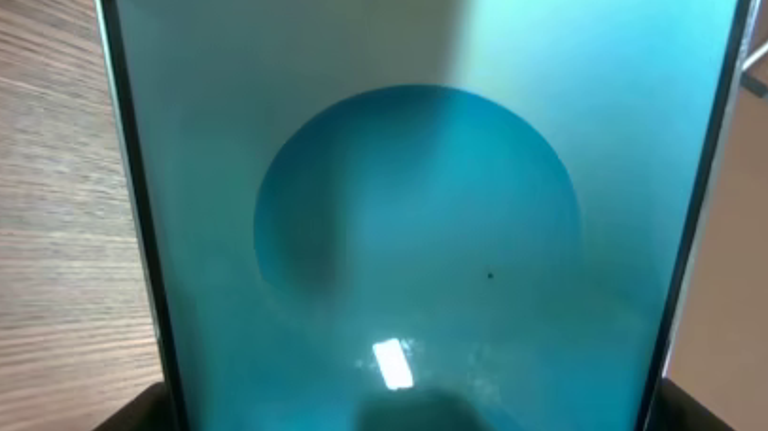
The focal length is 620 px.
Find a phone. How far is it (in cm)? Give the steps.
Position in the image: (426, 38)
Edge pixels: (133, 196), (704, 196)
Span in the image = 704 − 133 = 571 px
Physical span ≈ 7.2 cm
Distance from the camera = focal length × physical span ÷ span in the image = 620 × 7.2 ÷ 571 = 7.8 cm
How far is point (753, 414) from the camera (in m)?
0.721
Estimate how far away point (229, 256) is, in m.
0.079
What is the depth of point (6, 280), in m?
0.188
